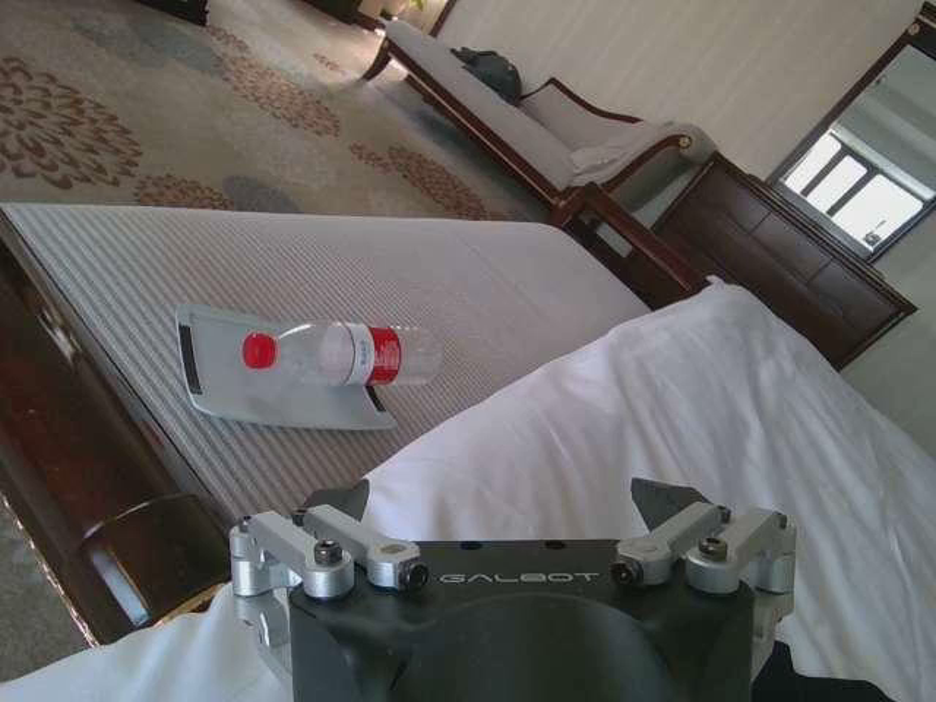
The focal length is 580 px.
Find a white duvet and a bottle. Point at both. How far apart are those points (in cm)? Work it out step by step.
White duvet: pixel (704, 395), depth: about 68.4 cm
Bottle: pixel (319, 351), depth: about 53.9 cm
Gap in the image plane: about 42.1 cm
Depth gap = 68.4 - 53.9 = 14.5 cm
Total distance = sqrt(gap in the image plane^2 + depth gap^2) = sqrt(42.1^2 + 14.5^2) = 44.5 cm
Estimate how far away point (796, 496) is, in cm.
62.7
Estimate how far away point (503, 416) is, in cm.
40.5
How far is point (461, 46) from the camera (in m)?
3.864
